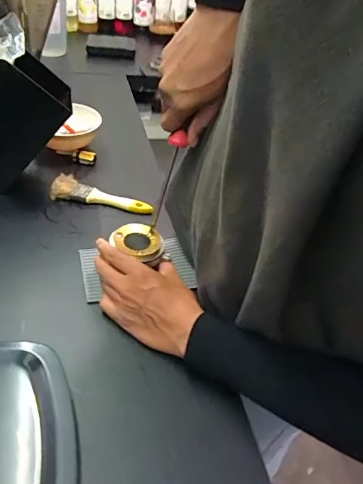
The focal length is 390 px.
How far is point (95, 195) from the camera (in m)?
0.647
